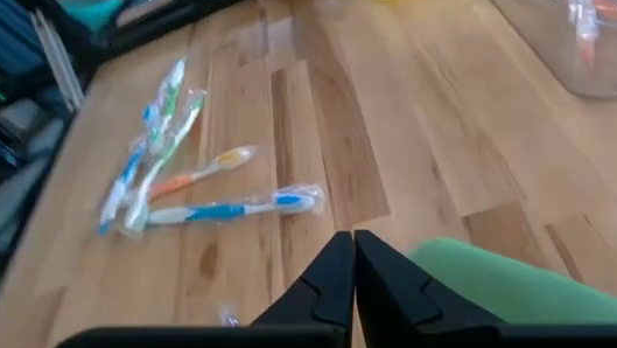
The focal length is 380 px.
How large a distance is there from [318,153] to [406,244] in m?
0.118

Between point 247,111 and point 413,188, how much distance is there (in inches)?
8.23

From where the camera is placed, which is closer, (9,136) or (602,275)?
(602,275)

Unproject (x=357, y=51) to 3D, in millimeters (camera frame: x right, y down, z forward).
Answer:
(52, -128, 398)

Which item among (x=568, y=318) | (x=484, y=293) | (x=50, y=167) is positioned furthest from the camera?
(x=50, y=167)

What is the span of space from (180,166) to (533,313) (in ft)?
1.089

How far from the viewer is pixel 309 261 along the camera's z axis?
0.269 metres

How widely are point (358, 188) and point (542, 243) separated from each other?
0.421 feet

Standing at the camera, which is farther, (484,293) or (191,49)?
(191,49)

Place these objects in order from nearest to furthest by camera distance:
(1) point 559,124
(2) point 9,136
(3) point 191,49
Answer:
(1) point 559,124
(3) point 191,49
(2) point 9,136

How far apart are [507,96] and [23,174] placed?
272.7 centimetres

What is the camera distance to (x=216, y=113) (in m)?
0.427

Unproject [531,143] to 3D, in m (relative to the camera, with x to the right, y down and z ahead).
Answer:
(0.156, -0.022, 0.258)

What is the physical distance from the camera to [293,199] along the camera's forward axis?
0.975ft

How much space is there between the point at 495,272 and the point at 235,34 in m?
0.452

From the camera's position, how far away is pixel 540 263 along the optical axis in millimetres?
209

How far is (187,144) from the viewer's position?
0.411m

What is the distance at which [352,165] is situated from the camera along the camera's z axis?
1.008 ft

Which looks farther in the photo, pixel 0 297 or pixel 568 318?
pixel 0 297

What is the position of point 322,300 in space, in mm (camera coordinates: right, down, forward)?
(2, 22, 64)

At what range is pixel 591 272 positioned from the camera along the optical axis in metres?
0.196

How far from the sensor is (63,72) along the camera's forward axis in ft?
1.894

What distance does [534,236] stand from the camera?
0.719 feet
